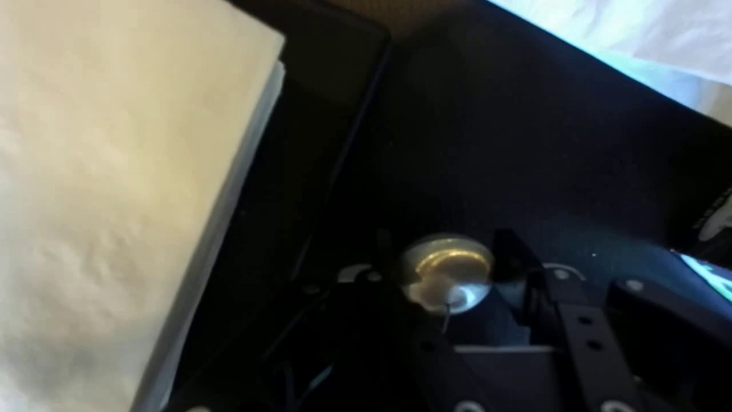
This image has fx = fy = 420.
**Depth estimate for the weight seen at 452,277, please. Round it.**
0.15 metres

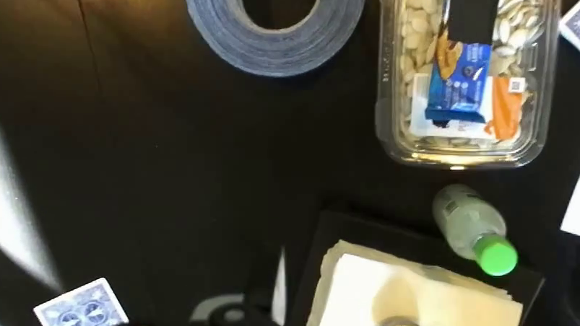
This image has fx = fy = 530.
**Depth estimate for the surface at 469,47, please. Round it.**
0.42 metres

